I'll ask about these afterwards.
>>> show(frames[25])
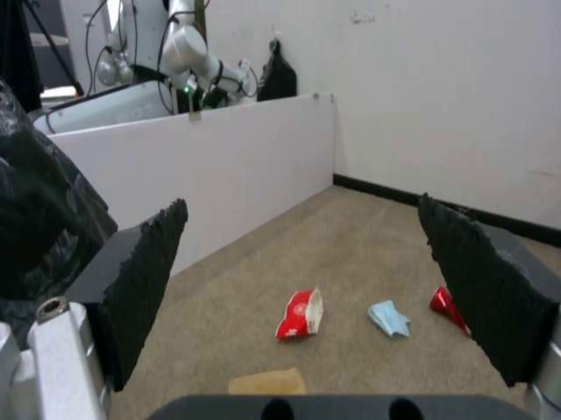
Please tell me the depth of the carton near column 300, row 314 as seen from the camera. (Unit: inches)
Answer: roughly 29.4 inches
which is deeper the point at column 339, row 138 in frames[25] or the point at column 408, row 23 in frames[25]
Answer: the point at column 339, row 138 in frames[25]
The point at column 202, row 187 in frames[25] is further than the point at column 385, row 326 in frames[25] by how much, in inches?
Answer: roughly 10.2 inches
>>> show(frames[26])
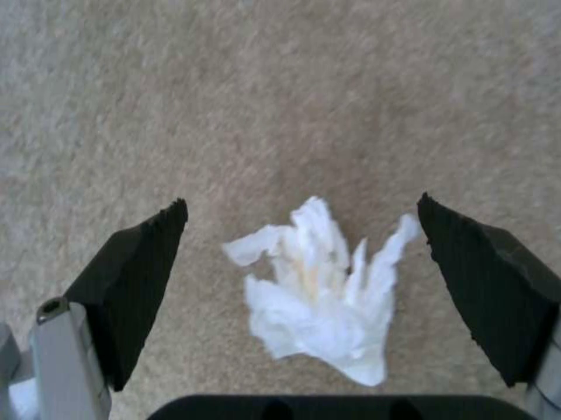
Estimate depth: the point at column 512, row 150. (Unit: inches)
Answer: roughly 5.3 inches
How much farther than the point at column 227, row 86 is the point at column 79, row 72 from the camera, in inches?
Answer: roughly 1.1 inches
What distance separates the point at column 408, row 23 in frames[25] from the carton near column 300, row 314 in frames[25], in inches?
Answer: roughly 43.3 inches
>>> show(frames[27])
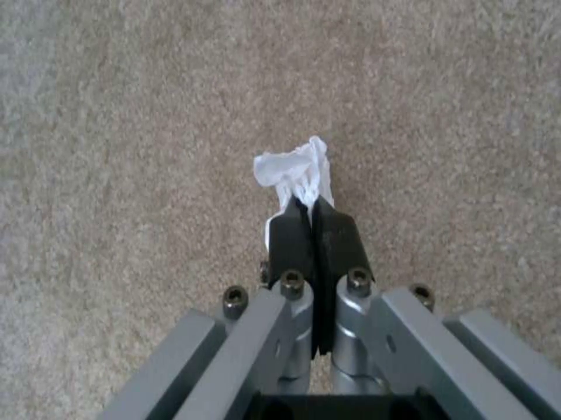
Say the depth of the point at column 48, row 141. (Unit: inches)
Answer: roughly 7.5 inches
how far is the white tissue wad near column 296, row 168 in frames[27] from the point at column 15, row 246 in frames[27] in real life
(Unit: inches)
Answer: roughly 8.0 inches
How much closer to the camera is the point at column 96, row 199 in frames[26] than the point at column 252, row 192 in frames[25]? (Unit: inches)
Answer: 39.4 inches
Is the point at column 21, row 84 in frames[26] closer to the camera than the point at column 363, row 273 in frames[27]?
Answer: no
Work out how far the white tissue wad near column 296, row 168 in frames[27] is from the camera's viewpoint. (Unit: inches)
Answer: roughly 5.5 inches
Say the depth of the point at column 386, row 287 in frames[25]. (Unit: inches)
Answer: roughly 35.6 inches
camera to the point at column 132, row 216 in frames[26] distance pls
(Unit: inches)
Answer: roughly 7.2 inches
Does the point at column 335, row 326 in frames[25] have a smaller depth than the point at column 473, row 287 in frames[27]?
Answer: no
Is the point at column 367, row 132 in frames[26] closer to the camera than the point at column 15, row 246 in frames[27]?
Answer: yes
